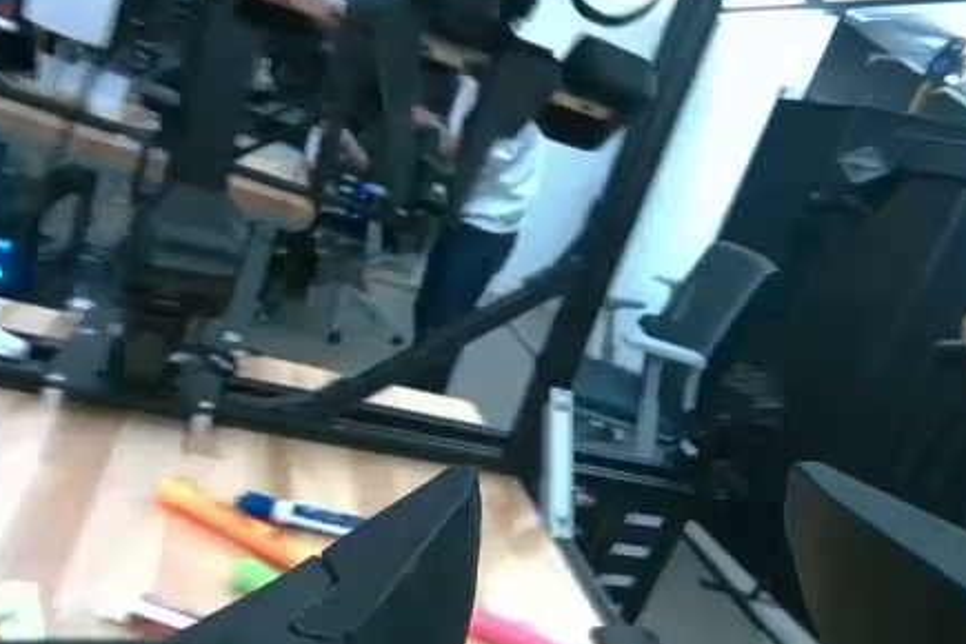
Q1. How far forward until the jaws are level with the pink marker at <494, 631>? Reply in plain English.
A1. It's 0.304 metres.

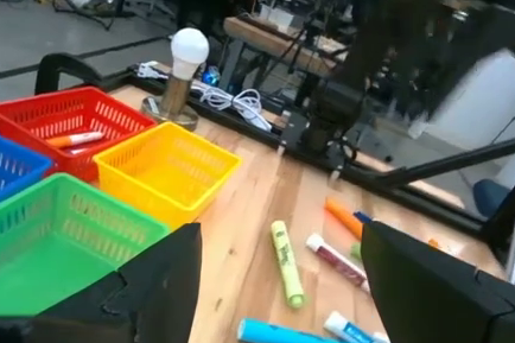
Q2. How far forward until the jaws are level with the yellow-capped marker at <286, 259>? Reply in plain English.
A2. It's 0.267 metres.

